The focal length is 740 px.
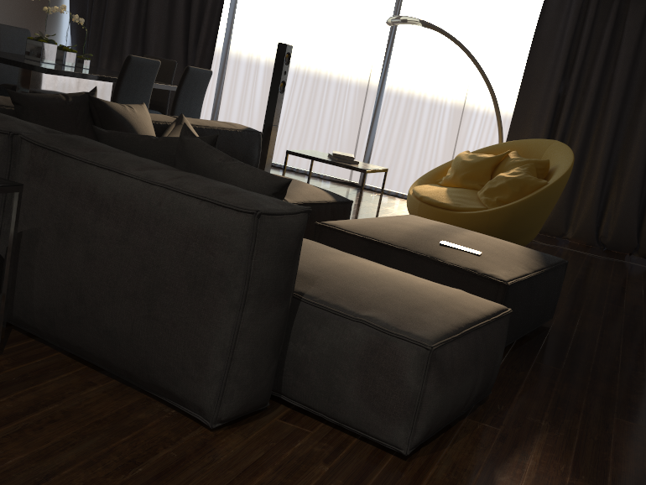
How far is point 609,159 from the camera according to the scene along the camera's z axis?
7.18m

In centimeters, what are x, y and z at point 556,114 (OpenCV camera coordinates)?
(238, -131, 729)

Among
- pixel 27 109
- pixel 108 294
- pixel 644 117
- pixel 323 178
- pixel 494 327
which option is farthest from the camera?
pixel 323 178

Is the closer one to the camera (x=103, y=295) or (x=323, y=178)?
(x=103, y=295)

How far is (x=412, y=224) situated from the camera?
3.87m

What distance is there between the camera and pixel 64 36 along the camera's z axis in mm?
9120

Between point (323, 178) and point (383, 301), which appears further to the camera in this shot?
point (323, 178)

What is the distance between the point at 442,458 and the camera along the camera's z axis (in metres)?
2.31

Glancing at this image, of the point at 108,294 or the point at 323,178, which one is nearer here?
the point at 108,294

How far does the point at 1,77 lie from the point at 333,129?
10.8ft

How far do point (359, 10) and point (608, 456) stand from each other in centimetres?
650

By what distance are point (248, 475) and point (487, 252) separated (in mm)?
1910

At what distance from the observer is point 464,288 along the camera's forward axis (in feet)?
10.8

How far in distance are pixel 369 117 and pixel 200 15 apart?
223 centimetres

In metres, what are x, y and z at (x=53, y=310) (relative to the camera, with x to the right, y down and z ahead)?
(-0.87, 0.22, 2.52)

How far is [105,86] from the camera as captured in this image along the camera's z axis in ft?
21.3

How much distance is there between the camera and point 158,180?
2.33m

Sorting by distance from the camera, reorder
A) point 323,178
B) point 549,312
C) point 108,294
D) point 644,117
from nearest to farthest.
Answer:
1. point 108,294
2. point 549,312
3. point 644,117
4. point 323,178

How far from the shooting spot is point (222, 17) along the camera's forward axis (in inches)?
339

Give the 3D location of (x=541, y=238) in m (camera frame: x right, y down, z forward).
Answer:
(2.21, -0.04, 7.27)

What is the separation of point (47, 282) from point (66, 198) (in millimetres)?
281

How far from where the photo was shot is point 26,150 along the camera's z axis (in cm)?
260

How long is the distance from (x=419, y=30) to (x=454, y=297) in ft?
19.0
